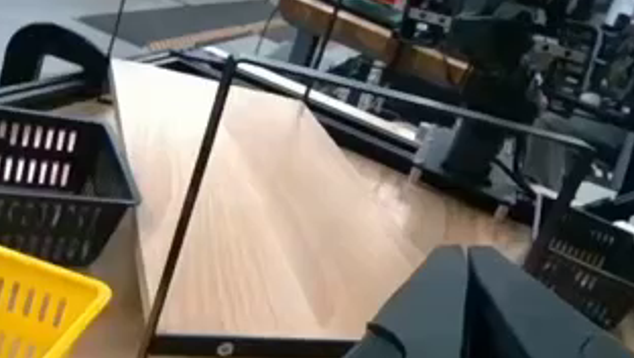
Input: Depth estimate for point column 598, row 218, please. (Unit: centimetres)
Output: Roughly 69 cm.
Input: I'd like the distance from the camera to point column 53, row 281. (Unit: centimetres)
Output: Maybe 32 cm.
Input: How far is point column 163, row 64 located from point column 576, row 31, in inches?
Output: My estimate is 18 in.
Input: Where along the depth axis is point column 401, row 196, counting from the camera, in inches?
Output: Roughly 27 in.
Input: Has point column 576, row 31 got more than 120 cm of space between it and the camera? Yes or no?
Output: no
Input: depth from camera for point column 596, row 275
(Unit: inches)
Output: Estimated at 21 in.
